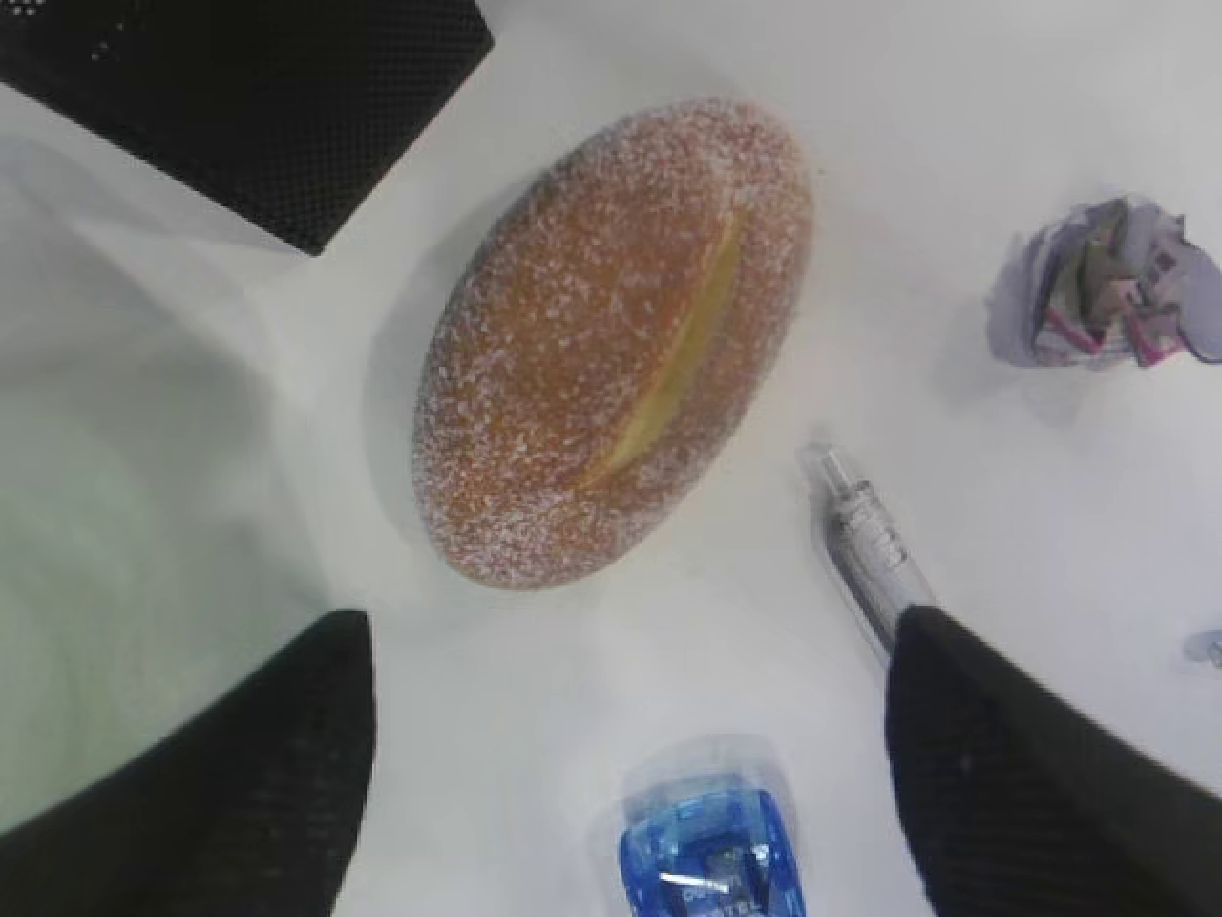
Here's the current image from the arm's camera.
Lengthwise, the bread comes in at around 107 mm.
Width-wise, the bread comes in at 58 mm.
